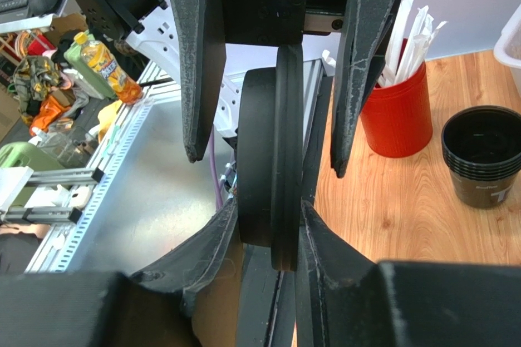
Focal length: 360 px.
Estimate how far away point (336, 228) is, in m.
0.549
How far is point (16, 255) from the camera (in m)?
0.869
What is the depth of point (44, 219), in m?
0.827
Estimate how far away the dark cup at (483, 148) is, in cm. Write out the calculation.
True size ≈ 13.1 cm
Endpoints: (473, 206), (492, 105)
Size in the image = √((492 − 473)² + (206 − 105)²) = 103 px
Depth = focal length × true size / size in the image = 360 × 13.1 / 103 = 45.8 cm
